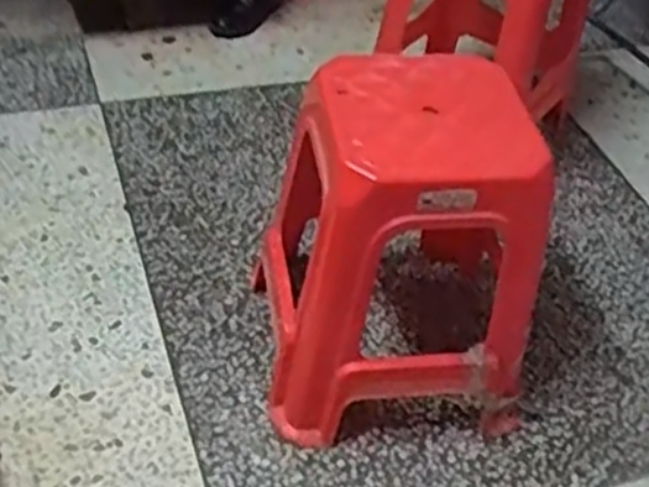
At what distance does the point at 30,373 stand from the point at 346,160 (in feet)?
2.25

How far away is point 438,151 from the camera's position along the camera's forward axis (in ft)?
3.50

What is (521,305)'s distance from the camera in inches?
47.49

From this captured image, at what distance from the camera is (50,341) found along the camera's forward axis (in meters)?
1.46

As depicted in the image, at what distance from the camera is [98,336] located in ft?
4.81

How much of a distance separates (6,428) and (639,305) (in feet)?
3.54

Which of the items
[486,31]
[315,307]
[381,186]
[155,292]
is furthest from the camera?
[486,31]

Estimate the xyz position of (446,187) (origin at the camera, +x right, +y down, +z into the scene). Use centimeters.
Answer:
(14.7, -6.7, 105.4)

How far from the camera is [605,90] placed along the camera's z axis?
194.9cm

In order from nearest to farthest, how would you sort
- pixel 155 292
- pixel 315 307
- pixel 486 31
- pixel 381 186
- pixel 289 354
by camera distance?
pixel 381 186
pixel 315 307
pixel 289 354
pixel 155 292
pixel 486 31

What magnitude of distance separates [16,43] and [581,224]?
4.422ft

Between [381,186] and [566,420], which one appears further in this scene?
[566,420]

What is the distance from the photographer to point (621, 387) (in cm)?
145.0

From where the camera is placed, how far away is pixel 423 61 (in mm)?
1232

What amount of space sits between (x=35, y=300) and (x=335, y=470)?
59.7cm

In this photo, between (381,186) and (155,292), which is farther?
(155,292)

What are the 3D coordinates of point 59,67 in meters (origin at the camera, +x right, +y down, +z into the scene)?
(-0.591, -0.394, 1.996)

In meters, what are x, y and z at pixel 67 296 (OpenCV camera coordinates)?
(-0.441, 0.090, 1.532)

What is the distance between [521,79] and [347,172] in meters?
0.64

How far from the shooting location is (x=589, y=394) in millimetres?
1434

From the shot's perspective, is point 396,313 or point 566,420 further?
point 396,313

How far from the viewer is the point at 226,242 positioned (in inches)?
63.91

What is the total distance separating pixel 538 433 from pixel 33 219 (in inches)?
38.73
